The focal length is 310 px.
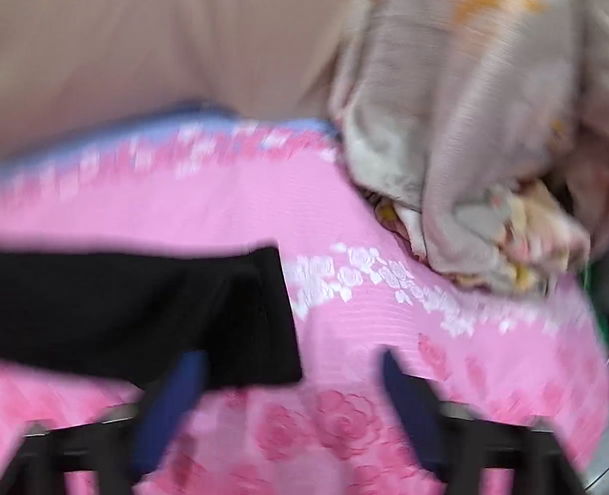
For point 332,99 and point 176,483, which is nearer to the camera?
point 176,483

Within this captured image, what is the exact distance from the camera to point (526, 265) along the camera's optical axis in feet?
0.965

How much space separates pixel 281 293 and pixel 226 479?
12.8 centimetres

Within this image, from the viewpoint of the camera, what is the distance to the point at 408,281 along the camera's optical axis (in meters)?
0.277

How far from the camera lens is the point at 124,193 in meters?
0.355

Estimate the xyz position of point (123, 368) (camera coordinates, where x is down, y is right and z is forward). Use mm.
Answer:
(80, -121, 172)

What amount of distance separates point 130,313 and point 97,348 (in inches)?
1.43

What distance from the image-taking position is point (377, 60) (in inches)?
12.17

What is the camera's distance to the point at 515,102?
7.78 inches

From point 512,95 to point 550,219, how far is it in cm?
15.9

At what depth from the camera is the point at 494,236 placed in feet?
0.930

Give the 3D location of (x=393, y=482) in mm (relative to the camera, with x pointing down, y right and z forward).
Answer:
(125, 50, 127)

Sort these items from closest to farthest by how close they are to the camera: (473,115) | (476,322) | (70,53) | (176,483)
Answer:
(176,483)
(473,115)
(476,322)
(70,53)

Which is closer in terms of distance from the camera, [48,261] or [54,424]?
[54,424]

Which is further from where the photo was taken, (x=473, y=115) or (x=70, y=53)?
(x=70, y=53)

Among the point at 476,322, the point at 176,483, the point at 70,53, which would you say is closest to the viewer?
the point at 176,483

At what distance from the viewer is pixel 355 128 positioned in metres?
0.360

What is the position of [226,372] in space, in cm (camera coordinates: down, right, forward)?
(7.7, -4.8, 17.6)

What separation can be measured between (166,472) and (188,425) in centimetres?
3.4

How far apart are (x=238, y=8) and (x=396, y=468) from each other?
21.52 inches

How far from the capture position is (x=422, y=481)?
12.6 centimetres

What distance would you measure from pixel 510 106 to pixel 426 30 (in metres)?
0.129

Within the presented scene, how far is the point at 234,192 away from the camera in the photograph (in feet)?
1.148
